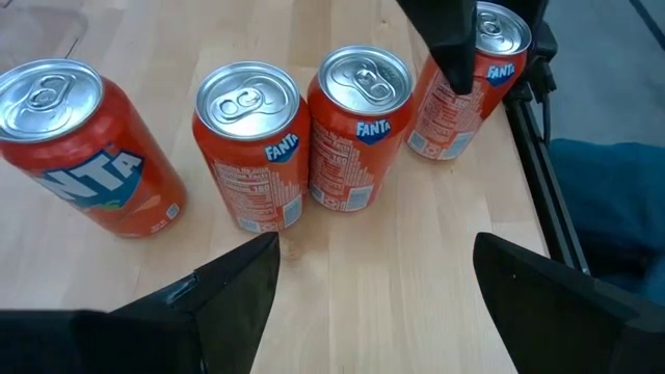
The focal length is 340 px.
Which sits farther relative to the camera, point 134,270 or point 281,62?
point 281,62

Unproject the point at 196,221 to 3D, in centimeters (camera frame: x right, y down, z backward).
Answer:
(-11.4, 2.6, -27.6)

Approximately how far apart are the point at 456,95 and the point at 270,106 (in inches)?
5.46

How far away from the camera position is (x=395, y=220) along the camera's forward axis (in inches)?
11.45

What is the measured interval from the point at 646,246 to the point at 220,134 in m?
0.781

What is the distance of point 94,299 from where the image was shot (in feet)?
0.796

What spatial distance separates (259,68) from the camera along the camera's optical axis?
19.0 centimetres

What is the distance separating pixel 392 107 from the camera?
0.619 feet

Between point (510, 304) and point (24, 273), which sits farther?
point (24, 273)

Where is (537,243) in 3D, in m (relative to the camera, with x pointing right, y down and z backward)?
(0.177, 0.046, -0.291)

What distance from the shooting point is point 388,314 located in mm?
255

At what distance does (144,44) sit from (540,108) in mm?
426

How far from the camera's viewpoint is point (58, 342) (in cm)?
3.6

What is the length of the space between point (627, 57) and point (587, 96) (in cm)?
41.6

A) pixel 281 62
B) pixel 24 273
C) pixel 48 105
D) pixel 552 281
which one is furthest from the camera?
pixel 281 62

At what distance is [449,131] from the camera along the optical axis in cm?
27.6

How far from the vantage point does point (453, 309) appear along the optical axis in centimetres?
26.1

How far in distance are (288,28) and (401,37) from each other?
0.134m

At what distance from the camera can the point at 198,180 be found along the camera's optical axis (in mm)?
293

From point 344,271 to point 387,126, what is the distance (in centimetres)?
12.7

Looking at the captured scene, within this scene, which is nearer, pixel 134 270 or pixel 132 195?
pixel 132 195

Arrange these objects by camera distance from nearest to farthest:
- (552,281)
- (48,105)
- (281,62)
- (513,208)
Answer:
(552,281)
(48,105)
(513,208)
(281,62)

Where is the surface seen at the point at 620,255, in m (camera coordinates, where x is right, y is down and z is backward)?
(0.553, 0.125, -0.645)
